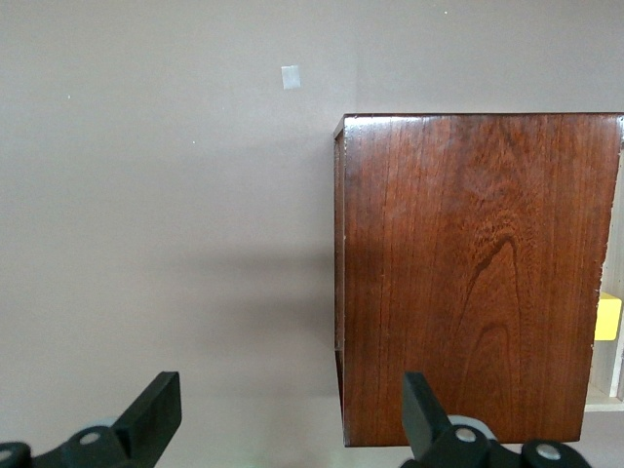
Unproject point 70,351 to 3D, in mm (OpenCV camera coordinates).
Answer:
(-395, 183, 605)

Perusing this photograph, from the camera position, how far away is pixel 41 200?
55.8 cm

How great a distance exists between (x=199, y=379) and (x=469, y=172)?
1.699 feet

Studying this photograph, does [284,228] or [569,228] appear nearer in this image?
[569,228]

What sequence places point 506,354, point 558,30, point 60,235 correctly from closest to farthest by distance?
point 506,354 → point 558,30 → point 60,235

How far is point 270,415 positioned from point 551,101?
2.131 feet

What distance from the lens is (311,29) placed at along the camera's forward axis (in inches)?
20.25

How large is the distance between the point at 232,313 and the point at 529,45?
1.908 ft

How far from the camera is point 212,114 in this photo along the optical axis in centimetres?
53.5

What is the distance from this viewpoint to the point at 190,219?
56.5 centimetres

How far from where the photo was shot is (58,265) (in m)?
0.577

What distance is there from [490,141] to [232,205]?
14.15 inches

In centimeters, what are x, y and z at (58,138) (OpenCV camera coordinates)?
(-37.0, -14.3, 54.0)

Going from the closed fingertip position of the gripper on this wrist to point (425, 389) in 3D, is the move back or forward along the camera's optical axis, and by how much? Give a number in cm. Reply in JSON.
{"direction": "back", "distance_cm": 3.3}

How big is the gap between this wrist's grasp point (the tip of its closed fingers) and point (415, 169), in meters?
0.243

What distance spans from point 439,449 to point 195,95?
1.774ft

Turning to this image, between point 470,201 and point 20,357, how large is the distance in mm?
709

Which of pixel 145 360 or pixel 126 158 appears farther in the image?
pixel 145 360

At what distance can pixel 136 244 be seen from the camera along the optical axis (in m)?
0.572

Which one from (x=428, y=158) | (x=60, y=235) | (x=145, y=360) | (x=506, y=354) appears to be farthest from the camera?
(x=145, y=360)

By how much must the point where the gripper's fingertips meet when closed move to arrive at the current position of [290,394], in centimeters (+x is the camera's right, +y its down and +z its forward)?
(-3.1, 19.6, 45.9)

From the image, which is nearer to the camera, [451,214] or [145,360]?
[451,214]

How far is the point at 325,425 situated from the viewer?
63.6cm

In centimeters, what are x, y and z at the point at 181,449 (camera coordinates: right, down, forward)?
(-22.8, 36.3, 64.2)

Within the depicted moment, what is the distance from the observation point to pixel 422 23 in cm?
51.4

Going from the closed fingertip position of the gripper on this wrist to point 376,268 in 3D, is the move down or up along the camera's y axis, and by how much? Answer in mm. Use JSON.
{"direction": "up", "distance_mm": 33}

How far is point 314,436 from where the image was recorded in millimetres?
639
